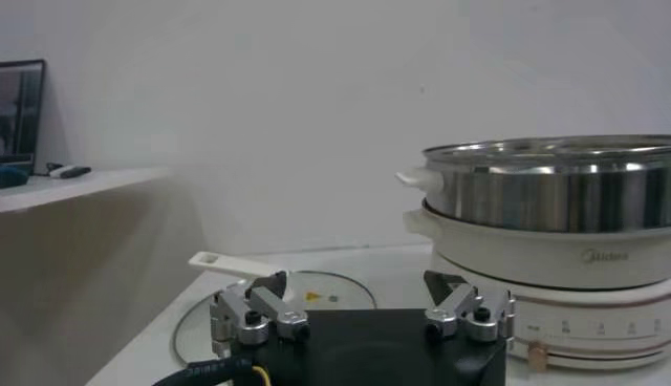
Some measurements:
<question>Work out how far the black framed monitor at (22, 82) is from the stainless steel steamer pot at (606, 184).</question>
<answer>Roughly 95.9 cm.</answer>
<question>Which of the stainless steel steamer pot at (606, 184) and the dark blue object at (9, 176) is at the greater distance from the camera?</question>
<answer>The dark blue object is further away.</answer>
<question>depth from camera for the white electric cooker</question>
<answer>Around 30.6 cm.</answer>
